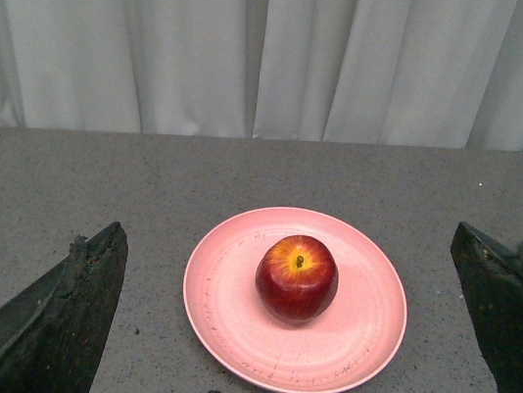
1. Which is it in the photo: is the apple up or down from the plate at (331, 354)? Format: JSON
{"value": "up"}
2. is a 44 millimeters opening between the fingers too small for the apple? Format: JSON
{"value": true}
